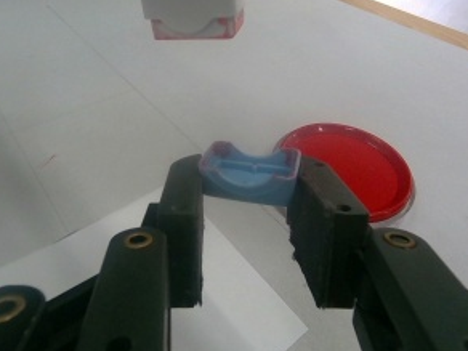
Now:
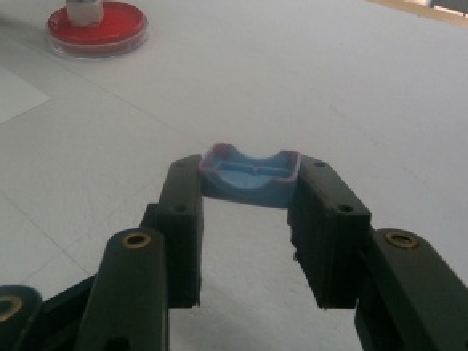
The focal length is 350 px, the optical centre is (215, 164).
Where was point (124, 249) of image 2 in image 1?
on the gripper
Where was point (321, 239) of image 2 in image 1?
on the gripper
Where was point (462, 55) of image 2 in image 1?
out of view
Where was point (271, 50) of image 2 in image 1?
out of view
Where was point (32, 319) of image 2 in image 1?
on the gripper
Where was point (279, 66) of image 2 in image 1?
out of view
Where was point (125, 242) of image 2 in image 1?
on the gripper
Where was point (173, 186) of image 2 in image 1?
on the gripper
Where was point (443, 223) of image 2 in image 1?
out of view
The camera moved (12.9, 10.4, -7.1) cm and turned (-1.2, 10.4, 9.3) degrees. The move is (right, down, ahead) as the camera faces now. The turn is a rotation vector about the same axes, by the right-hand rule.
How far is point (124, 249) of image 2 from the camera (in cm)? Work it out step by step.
Match in image 1: it moves with the camera, so can't triangulate
Depth by eye ≈ 6.7 cm
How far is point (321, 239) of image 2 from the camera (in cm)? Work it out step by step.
Match in image 1: it moves with the camera, so can't triangulate
Depth by eye ≈ 7.7 cm
